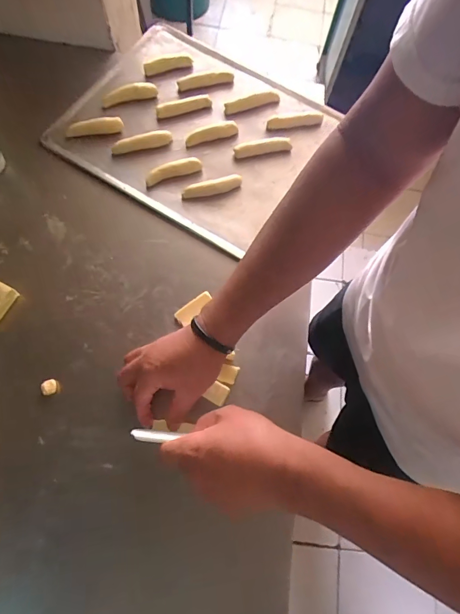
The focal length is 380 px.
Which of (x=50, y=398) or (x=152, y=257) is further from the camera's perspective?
(x=152, y=257)

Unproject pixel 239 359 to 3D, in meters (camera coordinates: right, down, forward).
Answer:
(0.013, 0.071, 0.511)

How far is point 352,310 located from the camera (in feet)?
1.870

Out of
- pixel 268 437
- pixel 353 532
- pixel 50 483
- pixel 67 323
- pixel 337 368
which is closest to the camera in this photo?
pixel 353 532

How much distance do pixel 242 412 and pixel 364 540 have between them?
0.478 feet

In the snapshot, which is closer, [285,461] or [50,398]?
[285,461]

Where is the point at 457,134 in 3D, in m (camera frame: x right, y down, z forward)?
(0.146, -0.110, 0.244)

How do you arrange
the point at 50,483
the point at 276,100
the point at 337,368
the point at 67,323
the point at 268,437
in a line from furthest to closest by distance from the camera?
1. the point at 337,368
2. the point at 276,100
3. the point at 67,323
4. the point at 50,483
5. the point at 268,437

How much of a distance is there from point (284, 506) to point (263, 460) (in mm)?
42

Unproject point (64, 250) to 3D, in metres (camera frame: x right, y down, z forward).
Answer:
(-0.244, -0.083, 0.561)

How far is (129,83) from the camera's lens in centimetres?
64.1

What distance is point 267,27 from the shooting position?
2.304 m

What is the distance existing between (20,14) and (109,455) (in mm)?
916

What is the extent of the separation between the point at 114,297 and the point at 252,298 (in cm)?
22.4

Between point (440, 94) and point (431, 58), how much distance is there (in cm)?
2.4

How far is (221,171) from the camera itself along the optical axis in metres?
0.603

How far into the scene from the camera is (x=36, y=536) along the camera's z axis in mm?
445

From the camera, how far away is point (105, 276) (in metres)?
0.549

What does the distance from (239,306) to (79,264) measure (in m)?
0.272

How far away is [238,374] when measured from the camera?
0.505 metres

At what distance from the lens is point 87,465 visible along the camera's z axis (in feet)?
1.532

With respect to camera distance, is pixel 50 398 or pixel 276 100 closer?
pixel 50 398

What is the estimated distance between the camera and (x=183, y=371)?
43.1 centimetres
